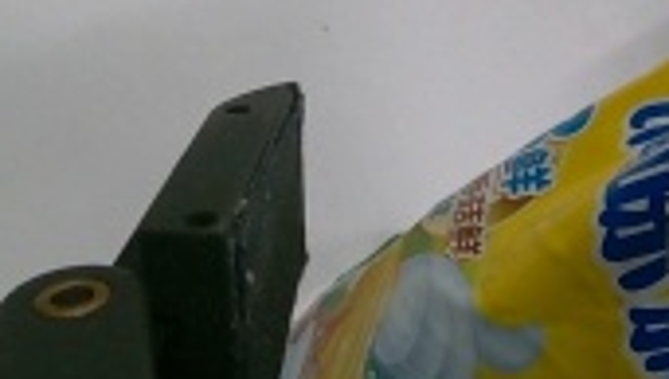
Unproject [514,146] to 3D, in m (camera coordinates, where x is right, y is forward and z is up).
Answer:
(0.061, 0.284, 0.015)

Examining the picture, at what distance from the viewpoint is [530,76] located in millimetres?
300

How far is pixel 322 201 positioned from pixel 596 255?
0.12 meters

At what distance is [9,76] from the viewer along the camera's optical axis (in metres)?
0.22

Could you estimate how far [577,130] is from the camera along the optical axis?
0.16m

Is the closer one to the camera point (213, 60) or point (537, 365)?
point (537, 365)

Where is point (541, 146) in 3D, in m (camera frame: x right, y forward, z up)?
(0.041, 0.163, 0.008)

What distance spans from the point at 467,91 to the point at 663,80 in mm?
136

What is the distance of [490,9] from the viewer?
0.30 metres

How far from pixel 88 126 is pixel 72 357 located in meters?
0.17

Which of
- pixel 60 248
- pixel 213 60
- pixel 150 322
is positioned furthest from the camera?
pixel 213 60

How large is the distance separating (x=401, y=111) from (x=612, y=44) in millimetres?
111

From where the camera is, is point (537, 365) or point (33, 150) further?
point (33, 150)

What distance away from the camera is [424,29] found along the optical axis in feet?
0.94

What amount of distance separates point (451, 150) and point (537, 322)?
0.448 ft

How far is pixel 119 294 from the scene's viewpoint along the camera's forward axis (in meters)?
0.07

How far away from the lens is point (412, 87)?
0.27 meters

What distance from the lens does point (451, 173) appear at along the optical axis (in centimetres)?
26.9

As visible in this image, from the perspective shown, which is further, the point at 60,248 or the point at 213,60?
the point at 213,60

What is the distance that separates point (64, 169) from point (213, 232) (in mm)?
151

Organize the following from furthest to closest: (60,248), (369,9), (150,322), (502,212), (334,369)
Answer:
(369,9), (60,248), (334,369), (502,212), (150,322)

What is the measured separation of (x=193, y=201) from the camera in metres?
0.08

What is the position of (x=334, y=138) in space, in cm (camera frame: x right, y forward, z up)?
(0.1, 25.4, 1.5)
